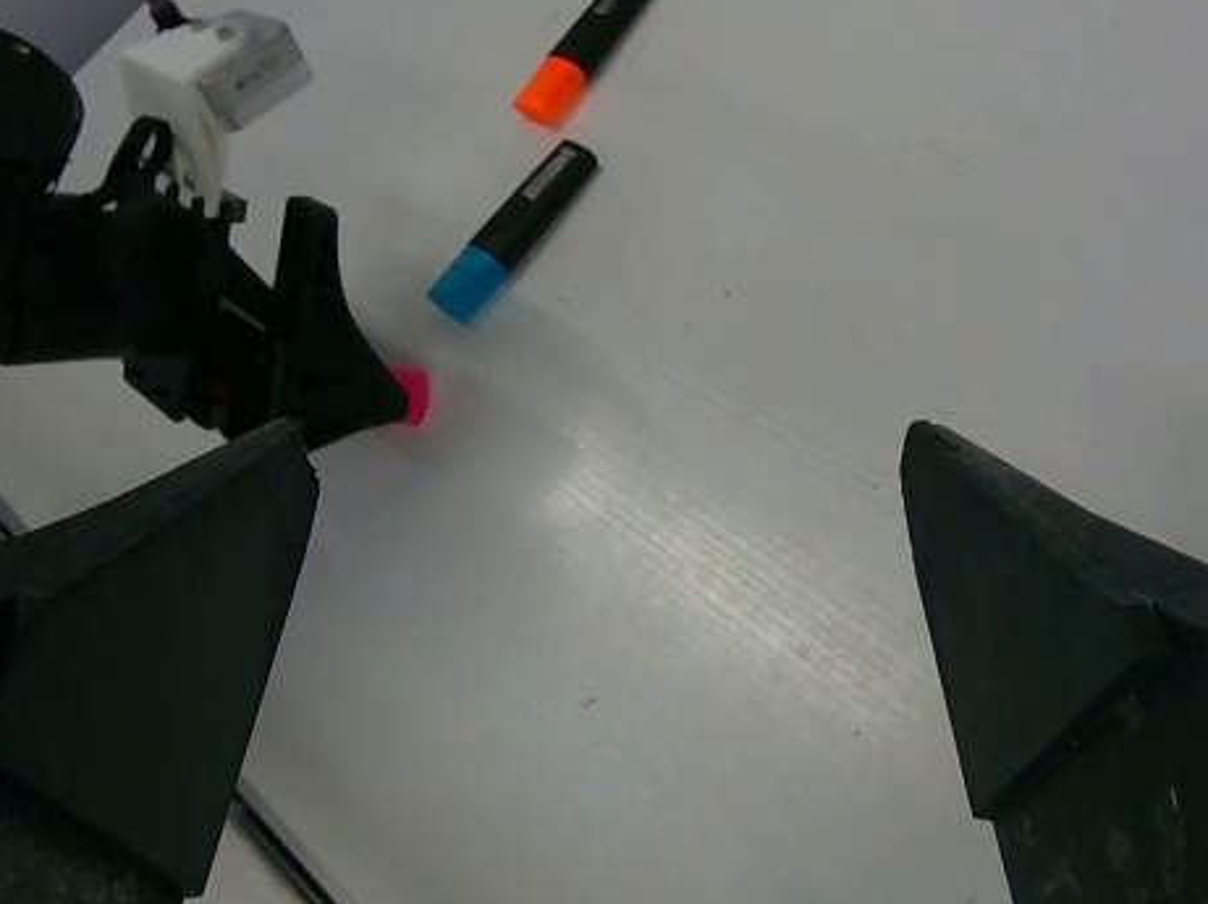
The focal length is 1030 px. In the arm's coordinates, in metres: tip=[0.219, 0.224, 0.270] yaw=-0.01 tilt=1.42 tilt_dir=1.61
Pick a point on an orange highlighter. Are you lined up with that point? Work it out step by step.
Orange highlighter: at (596, 35)
Where the gripper would land, going straight down: (858, 731)
Offset right in the picture ≈ -0.097 m
Offset up in the picture ≈ 0.340 m
Picture right, in the arm's axes = (cos(yaw), sin(yaw)) = (cos(-0.01), sin(-0.01)) = (1.000, -0.010)
Picture up, in the arm's axes = (-sin(yaw), cos(yaw)) = (0.010, 1.000)
Move = offset right × picture right + offset up × picture up = -0.097 × (1.000, -0.010) + 0.340 × (0.010, 1.000) = (-0.094, 0.341) m
Target = tip + move = (0.219, 0.224) + (-0.094, 0.341) = (0.125, 0.565) m
Distance to move = √((-0.094)² + 0.341²) = 0.354 m
Lined up (within 0.02 m)? 0.354 ≥ 0.02, so no
